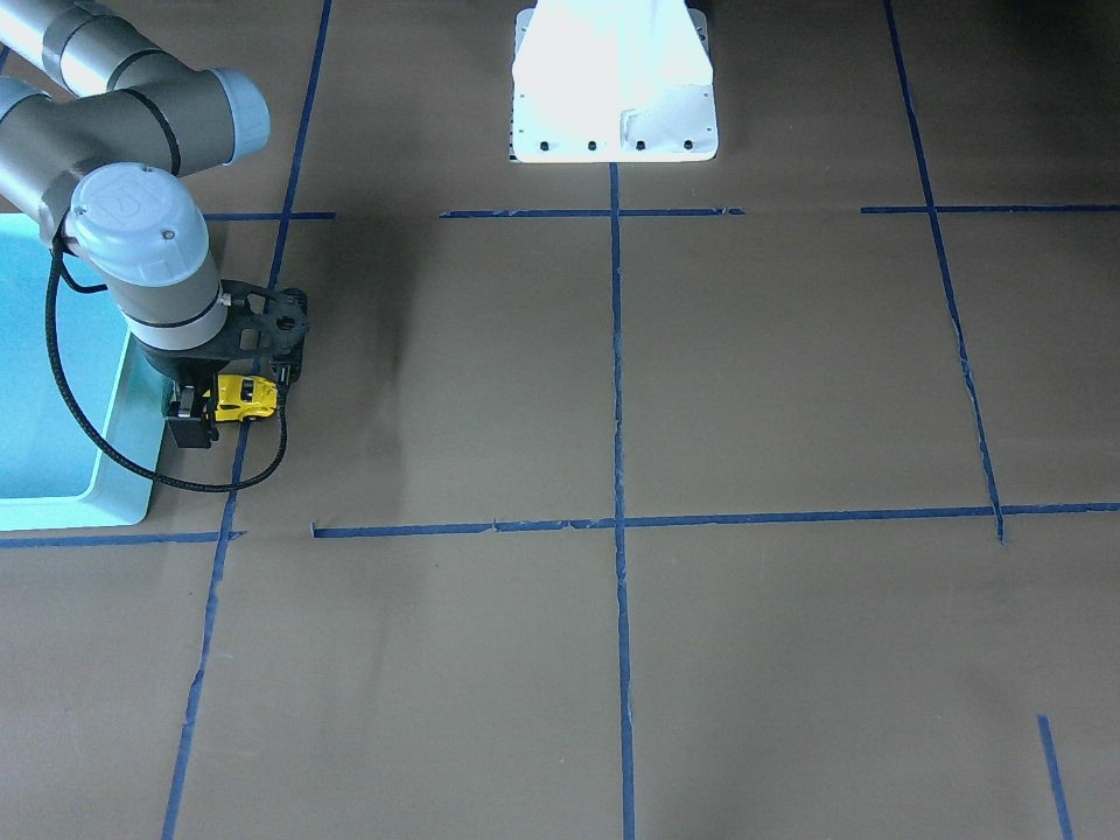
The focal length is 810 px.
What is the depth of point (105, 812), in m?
0.706
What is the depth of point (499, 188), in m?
1.007
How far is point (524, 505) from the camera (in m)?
0.838
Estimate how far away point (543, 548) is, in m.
0.817
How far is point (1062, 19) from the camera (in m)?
1.176
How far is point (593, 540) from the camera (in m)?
0.820
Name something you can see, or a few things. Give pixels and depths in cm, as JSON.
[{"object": "yellow beetle toy car", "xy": [240, 397], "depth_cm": 84.0}]
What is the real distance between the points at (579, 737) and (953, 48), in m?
1.028
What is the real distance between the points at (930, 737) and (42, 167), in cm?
85.3
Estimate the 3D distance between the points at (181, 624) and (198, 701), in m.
0.078
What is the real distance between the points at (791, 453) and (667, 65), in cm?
55.3
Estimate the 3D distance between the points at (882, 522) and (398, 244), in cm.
64.5
